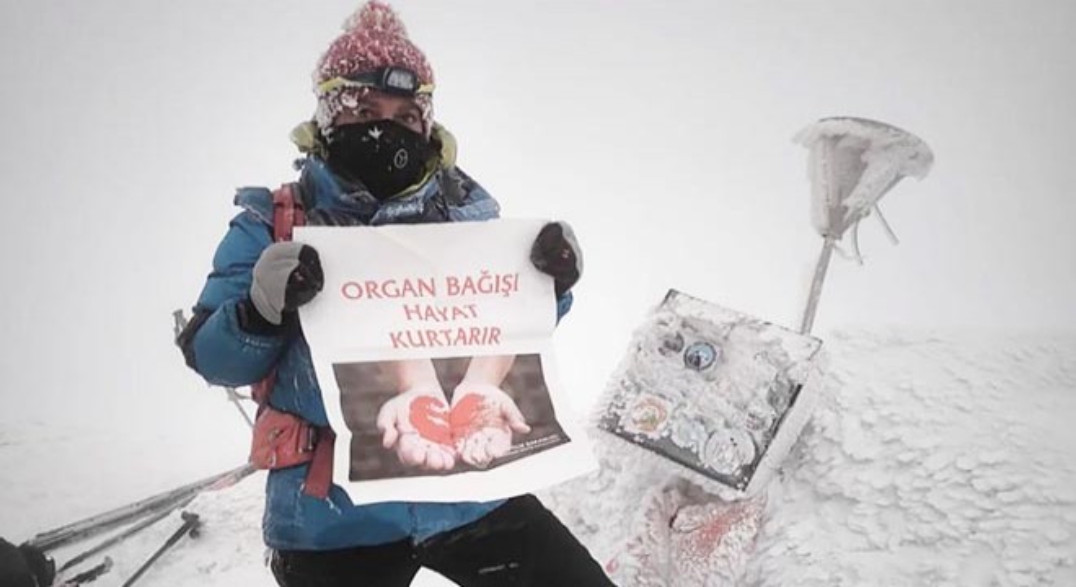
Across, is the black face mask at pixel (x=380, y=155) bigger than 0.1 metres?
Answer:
yes
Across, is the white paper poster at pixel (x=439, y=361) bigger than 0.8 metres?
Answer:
no
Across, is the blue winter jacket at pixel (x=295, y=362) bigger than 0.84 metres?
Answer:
no
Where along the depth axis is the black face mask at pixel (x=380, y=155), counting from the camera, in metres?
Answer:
The black face mask at pixel (x=380, y=155) sits about 1.805 metres away.
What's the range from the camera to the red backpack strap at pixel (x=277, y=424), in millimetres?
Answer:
Looks like 1714 millimetres.
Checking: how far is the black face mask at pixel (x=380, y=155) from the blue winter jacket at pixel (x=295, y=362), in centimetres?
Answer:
Roughly 38.4 centimetres.
